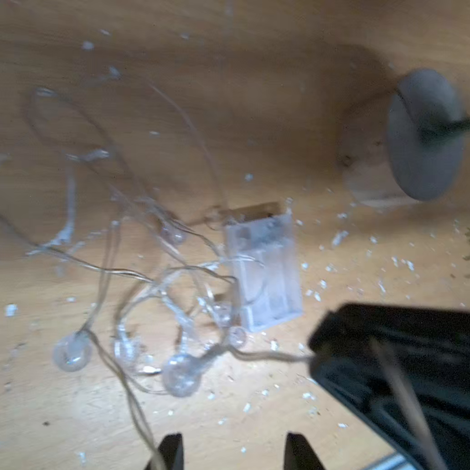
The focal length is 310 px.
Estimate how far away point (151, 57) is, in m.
0.199
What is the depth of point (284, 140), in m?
0.247
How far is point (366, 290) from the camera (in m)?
0.303
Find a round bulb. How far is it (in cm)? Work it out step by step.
Location: (70, 356)
Edges: (65, 336), (80, 369)
Size in pixels = sqrt((80 - 65)^2 + (369 - 336)^2) = 36 px
Real size ≈ 2.3 cm
Distance = focal length * real size / size in pixels = 310 * 2.3 / 36 = 19.8 cm
